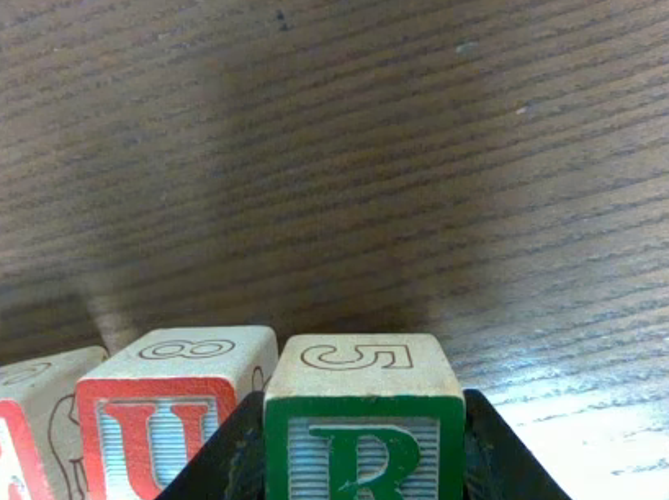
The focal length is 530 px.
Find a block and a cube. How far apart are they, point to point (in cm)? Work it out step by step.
Block: pixel (365, 399), depth ≈ 7.5 cm
Cube: pixel (164, 391), depth ≈ 9.0 cm
Difference across the image ≈ 3.4 cm
Depth difference = 9.0 - 7.5 = 1.5 cm
Straight-line distance = sqrt(difference across the image^2 + depth difference^2) = sqrt(3.4^2 + 1.5^2) = 3.7 cm
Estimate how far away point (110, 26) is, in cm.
11.5
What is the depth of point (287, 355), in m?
0.092
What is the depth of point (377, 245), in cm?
11.6
